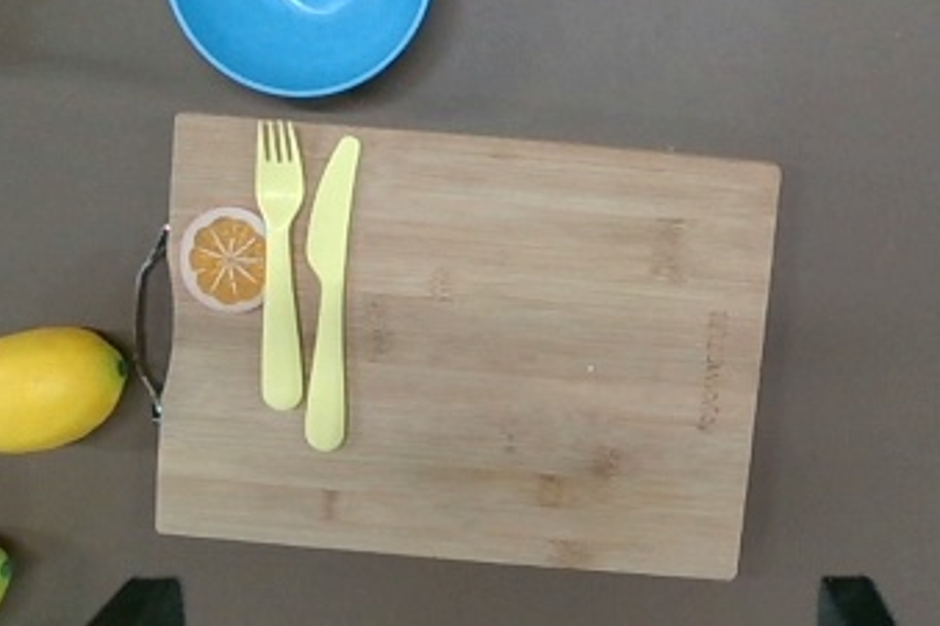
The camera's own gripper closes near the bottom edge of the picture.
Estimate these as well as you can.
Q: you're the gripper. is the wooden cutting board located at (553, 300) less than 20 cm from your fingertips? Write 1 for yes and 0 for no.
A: 0
